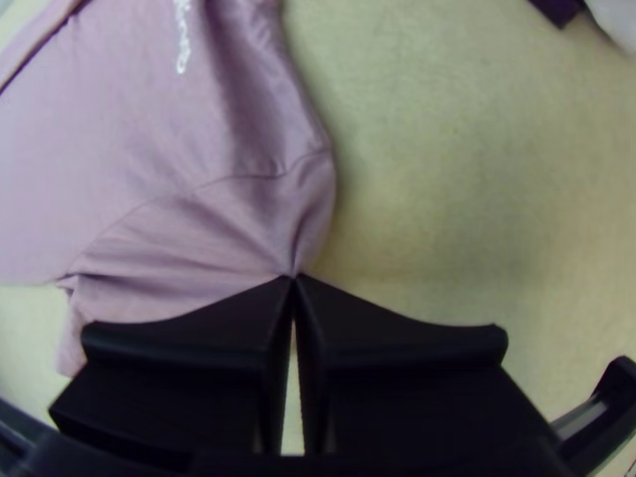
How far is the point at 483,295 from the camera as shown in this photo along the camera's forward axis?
4.59 inches

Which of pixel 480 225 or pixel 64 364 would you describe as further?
pixel 64 364

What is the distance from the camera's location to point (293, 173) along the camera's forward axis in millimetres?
117

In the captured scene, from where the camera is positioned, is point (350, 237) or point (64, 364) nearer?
point (350, 237)

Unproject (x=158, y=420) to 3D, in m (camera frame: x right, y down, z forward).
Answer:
(-0.020, 0.025, 0.030)

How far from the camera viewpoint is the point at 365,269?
12.5 cm

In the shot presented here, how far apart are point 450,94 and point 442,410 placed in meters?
0.12

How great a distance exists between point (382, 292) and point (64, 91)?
260 millimetres

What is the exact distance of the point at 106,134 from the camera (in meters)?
0.14

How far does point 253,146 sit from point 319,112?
0.103 feet

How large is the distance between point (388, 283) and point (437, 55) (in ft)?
0.34

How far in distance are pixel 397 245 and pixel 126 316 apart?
0.480ft

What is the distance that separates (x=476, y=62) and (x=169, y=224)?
0.526ft

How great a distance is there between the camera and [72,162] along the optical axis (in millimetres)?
146

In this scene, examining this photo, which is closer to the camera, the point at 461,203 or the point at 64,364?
the point at 461,203

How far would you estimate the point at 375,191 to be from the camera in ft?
0.40

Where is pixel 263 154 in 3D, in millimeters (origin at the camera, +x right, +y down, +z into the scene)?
(-22, -34, 118)

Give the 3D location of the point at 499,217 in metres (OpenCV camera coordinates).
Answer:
(0.077, -0.007, 0.113)

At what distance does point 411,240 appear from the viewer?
0.12 metres

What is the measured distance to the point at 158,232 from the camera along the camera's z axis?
0.13 m

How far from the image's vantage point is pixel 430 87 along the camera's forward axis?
0.369 feet
